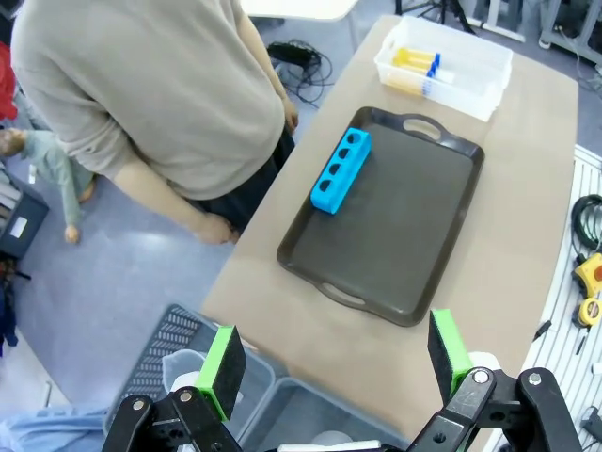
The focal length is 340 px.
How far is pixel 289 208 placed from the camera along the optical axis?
68.4cm

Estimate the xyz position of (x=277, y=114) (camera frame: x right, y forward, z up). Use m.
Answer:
(-0.060, 0.740, 0.263)

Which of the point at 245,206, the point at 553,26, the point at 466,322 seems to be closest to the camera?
the point at 466,322

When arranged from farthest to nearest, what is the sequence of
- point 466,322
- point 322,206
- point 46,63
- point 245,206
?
point 245,206
point 322,206
point 466,322
point 46,63

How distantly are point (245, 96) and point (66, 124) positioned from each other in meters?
0.343

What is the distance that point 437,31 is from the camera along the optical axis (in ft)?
2.315

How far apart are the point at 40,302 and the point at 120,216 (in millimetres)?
934

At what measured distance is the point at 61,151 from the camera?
66.75 inches

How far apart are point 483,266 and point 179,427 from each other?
602 mm

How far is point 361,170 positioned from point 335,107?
18.2cm

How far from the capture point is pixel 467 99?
0.636 metres

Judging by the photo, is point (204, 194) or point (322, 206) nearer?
point (322, 206)

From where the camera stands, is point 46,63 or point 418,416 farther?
point 418,416

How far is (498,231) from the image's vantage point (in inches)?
22.88

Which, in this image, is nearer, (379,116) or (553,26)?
(379,116)

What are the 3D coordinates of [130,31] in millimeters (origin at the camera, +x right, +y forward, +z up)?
(-253, 391, 290)

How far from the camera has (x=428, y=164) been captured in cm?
65.2

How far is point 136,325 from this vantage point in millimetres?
1657

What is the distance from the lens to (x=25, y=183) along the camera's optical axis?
6.652 feet

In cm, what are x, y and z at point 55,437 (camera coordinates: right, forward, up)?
(-99.5, 91.3, -82.1)

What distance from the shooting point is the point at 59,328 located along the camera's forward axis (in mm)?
1774

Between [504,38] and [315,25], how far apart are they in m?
1.335

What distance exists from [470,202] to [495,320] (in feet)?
0.753
